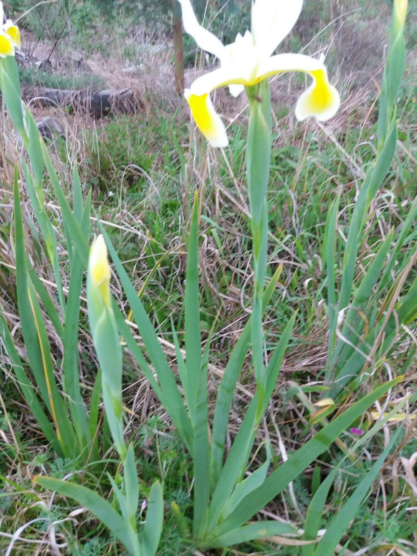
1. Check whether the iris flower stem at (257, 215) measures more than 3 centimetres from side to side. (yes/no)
no
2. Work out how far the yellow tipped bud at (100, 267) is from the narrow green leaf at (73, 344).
31.1 centimetres
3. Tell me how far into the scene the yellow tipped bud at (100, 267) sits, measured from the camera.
39.8 centimetres
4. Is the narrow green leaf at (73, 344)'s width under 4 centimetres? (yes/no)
yes
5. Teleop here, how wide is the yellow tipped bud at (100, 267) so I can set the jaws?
1.7 centimetres
